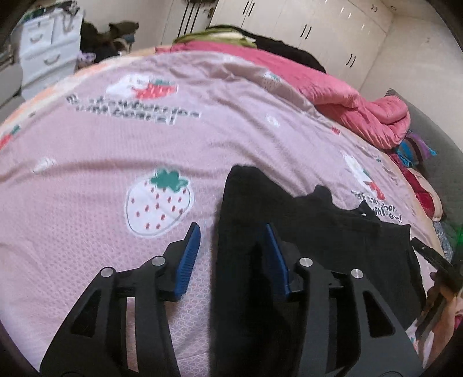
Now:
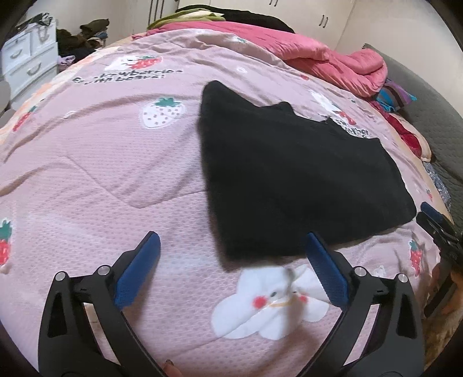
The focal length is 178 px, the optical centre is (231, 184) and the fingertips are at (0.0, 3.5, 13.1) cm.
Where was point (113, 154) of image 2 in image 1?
[85, 272]
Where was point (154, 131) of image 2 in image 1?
[142, 244]
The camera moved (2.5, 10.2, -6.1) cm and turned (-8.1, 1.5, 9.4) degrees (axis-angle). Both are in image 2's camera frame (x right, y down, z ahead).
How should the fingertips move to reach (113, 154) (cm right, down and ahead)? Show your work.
Match in image 1: (85, 272)
Lens distortion: too large to triangulate
Depth ≈ 15.5 cm
Right of the camera ≈ -12.3 cm
Down from the camera ≈ -3.1 cm
Offset = (right, down, depth) - fingertips = (-12.3, -3.1, 15.5) - (0.0, 3.5, 13.1) = (-12.3, -6.6, 2.4) cm
Between the fingers? no
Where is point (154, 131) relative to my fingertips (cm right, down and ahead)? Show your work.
Match in image 1: (142, 244)
Lens distortion: too large to triangulate
Depth ≈ 18.7 cm
Right of the camera ≈ -9.0 cm
Down from the camera ≈ -6.1 cm
Offset = (right, down, depth) - fingertips = (-9.0, -6.1, 18.7) - (0.0, 3.5, 13.1) = (-9.0, -9.6, 5.6) cm
Between the fingers? no
